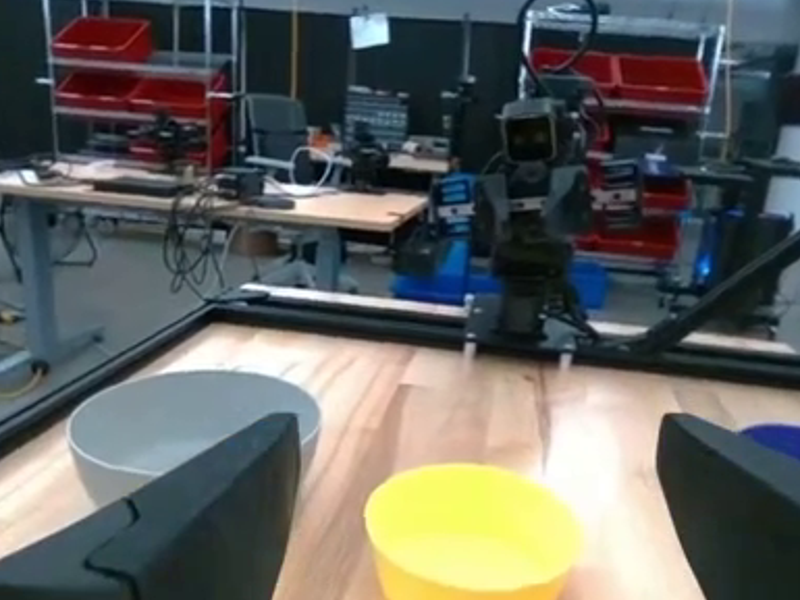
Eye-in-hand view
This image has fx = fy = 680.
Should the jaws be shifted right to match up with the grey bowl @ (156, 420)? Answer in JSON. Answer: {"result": false}
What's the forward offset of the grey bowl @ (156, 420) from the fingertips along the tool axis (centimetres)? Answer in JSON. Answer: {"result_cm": 33.5}
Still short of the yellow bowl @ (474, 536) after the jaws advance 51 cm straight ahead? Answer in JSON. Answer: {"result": false}
